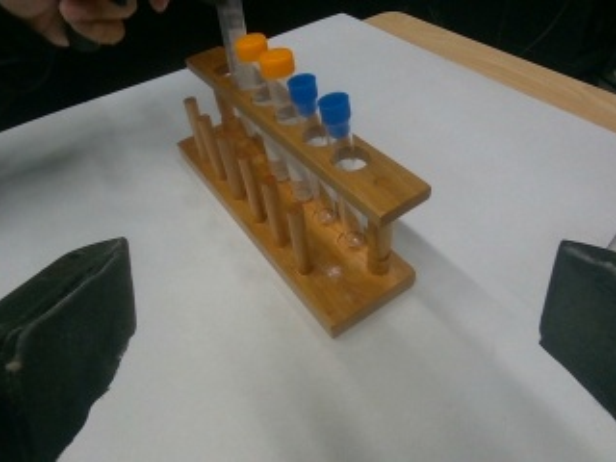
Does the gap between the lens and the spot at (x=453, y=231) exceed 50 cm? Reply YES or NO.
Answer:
NO
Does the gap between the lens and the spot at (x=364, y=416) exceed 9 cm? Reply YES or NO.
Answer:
YES
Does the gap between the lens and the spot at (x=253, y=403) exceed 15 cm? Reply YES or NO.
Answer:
YES
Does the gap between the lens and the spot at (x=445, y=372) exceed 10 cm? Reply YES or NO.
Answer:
YES
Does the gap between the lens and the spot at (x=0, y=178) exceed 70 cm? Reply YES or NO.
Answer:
NO
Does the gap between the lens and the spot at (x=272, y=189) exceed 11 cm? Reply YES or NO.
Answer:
YES
